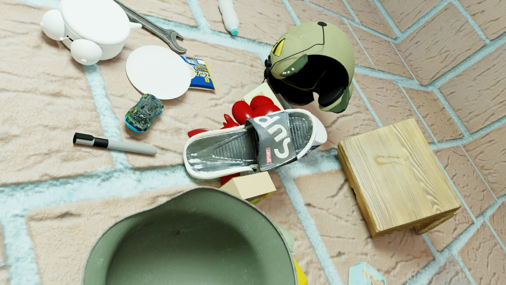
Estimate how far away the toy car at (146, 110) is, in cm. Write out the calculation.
Edge pixels: (157, 97), (131, 129)
True size across the view ≈ 7.7 cm
Apparent size = √((157 - 131)² + (129 - 97)²) = 41 px
Focal length ≈ 360 px
Depth = focal length × true size / apparent size = 360 × 7.7 / 41 = 67.6 cm
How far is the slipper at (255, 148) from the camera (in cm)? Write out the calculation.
Edge pixels: (185, 164), (323, 127)
True size across the view ≈ 27.0 cm
Apparent size = √((323 - 185)² + (164 - 127)²) = 143 px
Depth = focal length × true size / apparent size = 360 × 27.0 / 143 = 68.0 cm
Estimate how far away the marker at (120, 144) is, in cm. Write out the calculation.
Edge pixels: (73, 138), (157, 151)
True size across the view ≈ 14.4 cm
Apparent size = √((157 - 73)² + (151 - 138)²) = 85 px
Depth = focal length × true size / apparent size = 360 × 14.4 / 85 = 61.0 cm
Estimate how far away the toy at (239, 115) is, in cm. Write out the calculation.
Edge pixels: (269, 98), (222, 185)
True size across the view ≈ 21.0 cm
Apparent size = √((269 - 222)² + (185 - 98)²) = 99 px
Depth = focal length × true size / apparent size = 360 × 21.0 / 99 = 76.4 cm
